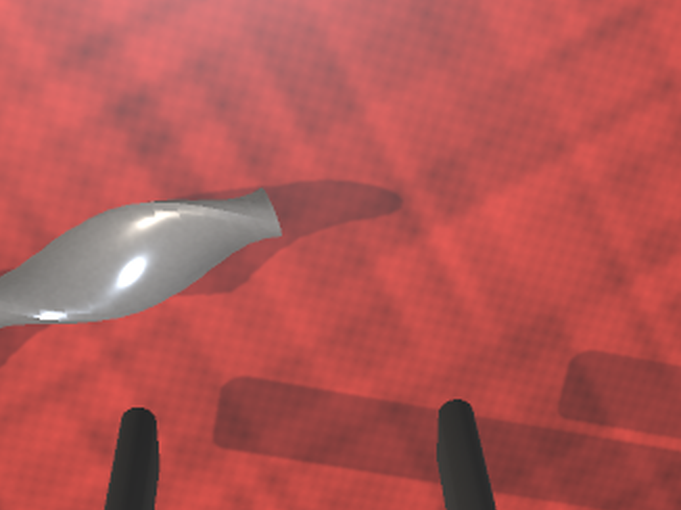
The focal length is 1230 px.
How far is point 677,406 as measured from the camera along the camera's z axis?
6.95 inches

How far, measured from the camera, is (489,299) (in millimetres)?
164

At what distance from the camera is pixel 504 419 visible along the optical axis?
6.72 inches

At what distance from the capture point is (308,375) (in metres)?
0.161

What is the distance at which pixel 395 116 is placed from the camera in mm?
152

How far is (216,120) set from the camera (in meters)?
0.147

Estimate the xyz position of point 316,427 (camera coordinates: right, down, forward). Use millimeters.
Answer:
(-3, 23, 164)

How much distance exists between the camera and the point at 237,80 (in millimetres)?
146

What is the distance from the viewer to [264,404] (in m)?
0.161

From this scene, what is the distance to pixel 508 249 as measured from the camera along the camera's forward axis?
16.2 cm
